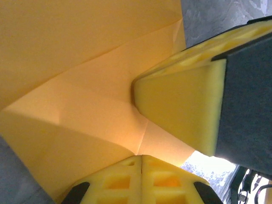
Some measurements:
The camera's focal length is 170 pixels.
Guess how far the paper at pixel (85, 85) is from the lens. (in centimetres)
6.3 cm
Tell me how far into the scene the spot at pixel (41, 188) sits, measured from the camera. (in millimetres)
61 mm
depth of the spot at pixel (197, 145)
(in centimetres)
6.1 cm
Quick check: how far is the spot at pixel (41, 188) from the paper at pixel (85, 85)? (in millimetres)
41 mm
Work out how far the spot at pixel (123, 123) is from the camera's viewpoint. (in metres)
0.080 m
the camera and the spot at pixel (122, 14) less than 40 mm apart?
no
